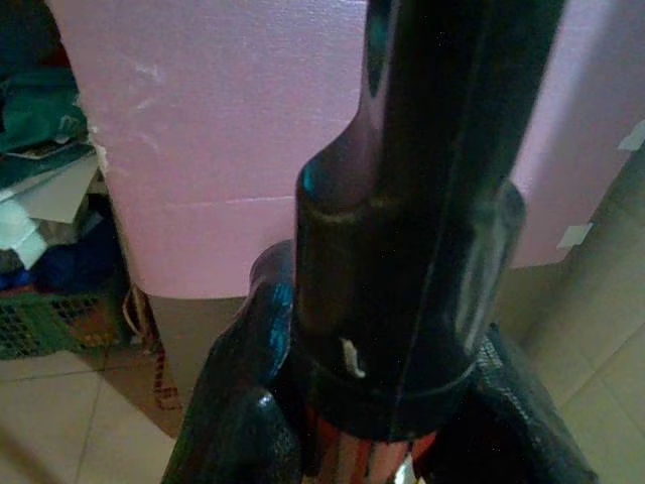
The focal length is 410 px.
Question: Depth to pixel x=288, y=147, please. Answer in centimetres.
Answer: I'd say 35.1 cm.

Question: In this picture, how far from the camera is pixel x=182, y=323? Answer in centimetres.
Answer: The camera is 47.1 cm from pixel x=182, y=323.

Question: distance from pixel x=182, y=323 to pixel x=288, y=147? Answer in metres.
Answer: It's about 0.254 m.

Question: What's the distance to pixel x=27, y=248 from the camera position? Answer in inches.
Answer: Roughly 22.1 in.

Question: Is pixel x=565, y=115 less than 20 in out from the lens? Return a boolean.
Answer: True

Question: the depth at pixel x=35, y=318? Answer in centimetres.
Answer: About 74.5 cm.

